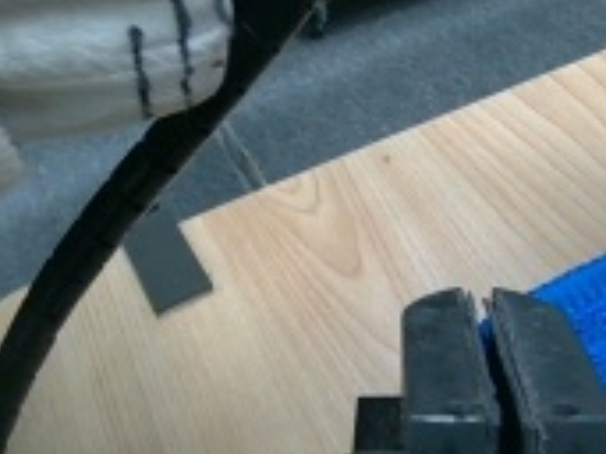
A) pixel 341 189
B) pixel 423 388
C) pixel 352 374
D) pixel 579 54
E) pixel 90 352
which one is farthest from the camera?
pixel 579 54

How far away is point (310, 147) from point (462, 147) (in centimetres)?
109.8

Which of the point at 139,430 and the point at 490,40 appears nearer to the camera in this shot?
the point at 139,430

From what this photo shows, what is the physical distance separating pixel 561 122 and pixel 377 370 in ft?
0.44

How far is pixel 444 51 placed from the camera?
1516 millimetres

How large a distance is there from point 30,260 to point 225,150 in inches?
14.77

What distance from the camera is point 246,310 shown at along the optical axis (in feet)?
0.85

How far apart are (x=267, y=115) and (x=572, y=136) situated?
120.5 cm

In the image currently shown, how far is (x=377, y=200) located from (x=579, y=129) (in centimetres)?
8.4

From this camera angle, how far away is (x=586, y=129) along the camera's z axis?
291 mm

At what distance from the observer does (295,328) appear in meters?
0.25

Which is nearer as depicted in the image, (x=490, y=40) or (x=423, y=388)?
(x=423, y=388)

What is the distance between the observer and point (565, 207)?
10.39 inches

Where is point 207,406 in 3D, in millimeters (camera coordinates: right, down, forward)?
(-28, 54, 236)

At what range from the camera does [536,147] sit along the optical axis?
0.29 metres

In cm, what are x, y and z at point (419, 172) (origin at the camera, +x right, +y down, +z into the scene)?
(4.5, -2.1, 29.2)

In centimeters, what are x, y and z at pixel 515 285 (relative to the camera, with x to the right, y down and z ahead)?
(6.9, 1.9, 24.4)

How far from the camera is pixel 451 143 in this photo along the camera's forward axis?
11.82 inches

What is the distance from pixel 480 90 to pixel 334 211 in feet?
3.93

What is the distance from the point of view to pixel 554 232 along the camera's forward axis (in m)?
0.26

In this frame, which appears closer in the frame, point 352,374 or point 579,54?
point 352,374

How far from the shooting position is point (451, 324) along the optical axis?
0.310 ft

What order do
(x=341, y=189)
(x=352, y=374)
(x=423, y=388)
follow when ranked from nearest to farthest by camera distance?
1. (x=423, y=388)
2. (x=352, y=374)
3. (x=341, y=189)
